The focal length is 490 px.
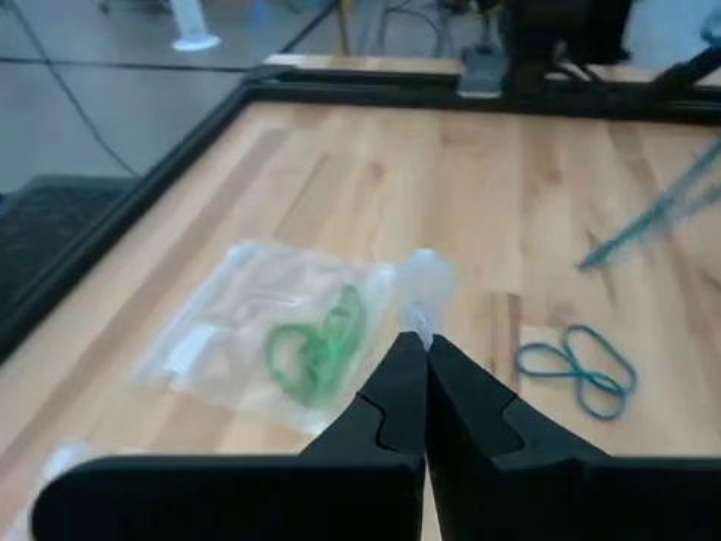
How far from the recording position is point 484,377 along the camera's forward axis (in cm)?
8.1

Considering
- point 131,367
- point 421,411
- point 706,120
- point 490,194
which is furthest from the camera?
point 706,120

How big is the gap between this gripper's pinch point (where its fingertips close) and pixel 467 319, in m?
0.258

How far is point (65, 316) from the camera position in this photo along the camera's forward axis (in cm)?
39.1

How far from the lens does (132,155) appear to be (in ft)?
7.254

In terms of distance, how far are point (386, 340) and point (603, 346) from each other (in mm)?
151

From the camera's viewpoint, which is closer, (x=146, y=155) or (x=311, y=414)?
(x=311, y=414)

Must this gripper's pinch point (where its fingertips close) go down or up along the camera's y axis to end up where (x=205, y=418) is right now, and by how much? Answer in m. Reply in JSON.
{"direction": "down", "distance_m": 0.074}

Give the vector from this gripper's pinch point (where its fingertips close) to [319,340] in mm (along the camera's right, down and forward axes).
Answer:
(-44, 30, 242)

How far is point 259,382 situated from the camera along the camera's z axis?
1.078ft

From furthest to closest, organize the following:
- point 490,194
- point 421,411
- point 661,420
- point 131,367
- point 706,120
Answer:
point 706,120, point 490,194, point 131,367, point 661,420, point 421,411

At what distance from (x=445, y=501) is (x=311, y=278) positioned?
12.89 inches

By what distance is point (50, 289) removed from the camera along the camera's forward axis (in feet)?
1.304

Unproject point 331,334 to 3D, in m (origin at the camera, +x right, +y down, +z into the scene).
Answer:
(-0.021, 0.046, 0.353)

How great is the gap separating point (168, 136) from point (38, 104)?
0.972m

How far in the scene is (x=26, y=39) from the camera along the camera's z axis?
11.639 feet

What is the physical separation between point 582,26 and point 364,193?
1.115 ft

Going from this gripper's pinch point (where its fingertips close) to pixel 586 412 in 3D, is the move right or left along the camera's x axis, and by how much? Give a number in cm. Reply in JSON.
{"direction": "right", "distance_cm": 12.6}

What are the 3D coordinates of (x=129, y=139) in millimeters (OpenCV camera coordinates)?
(-1087, -622, 2342)

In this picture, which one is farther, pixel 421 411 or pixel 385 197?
pixel 385 197

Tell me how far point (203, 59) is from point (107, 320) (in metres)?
3.170

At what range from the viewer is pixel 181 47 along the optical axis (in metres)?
3.324

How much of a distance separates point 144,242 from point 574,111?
19.93 inches

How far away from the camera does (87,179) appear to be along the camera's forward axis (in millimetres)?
847

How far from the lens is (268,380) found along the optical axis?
329 mm

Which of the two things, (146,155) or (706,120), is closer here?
(706,120)

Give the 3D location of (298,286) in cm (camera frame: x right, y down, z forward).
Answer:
(-5.0, 1.3, 39.6)
